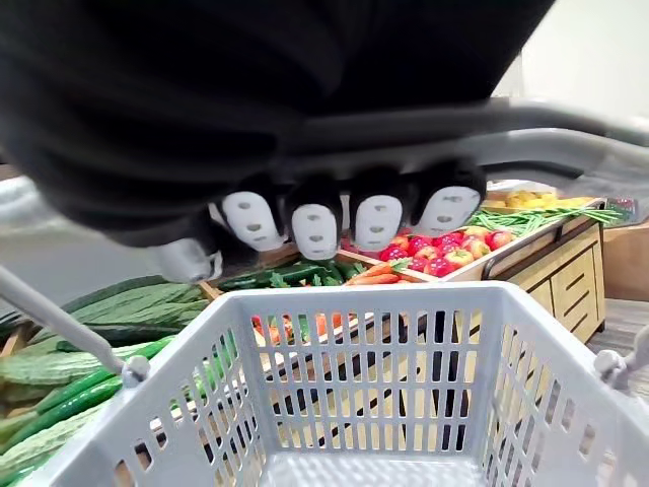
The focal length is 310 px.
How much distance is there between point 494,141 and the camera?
6.8 centimetres

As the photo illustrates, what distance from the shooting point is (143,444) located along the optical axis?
165 mm

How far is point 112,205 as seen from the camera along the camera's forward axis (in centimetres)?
6.3

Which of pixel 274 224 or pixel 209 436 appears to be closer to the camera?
pixel 274 224

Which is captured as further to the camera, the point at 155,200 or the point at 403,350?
the point at 403,350

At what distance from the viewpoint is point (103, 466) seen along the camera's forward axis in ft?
0.417

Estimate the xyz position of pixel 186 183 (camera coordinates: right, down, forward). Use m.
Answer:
(-0.027, -0.014, 0.063)

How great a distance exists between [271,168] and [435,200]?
0.042 meters

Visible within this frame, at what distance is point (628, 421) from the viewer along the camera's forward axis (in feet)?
0.390

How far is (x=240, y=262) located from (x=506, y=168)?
0.079 meters

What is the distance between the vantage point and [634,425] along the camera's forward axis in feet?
0.380

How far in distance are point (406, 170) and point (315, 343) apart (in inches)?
9.32

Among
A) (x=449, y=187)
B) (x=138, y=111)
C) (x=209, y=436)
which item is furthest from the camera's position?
(x=209, y=436)

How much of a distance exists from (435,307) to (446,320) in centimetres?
1.4

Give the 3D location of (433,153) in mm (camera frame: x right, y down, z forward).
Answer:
(26, -23, 70)

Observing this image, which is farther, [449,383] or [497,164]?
[449,383]

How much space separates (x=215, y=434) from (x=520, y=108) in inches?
10.82

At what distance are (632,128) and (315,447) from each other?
348 mm

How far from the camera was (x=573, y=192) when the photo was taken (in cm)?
8.7

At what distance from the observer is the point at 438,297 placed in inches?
11.29

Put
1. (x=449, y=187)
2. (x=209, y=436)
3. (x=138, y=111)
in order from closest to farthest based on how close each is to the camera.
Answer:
(x=138, y=111) < (x=449, y=187) < (x=209, y=436)

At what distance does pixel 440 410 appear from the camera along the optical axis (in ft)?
0.957

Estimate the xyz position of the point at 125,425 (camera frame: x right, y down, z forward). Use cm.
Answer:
(-8.9, 7.9, 14.1)
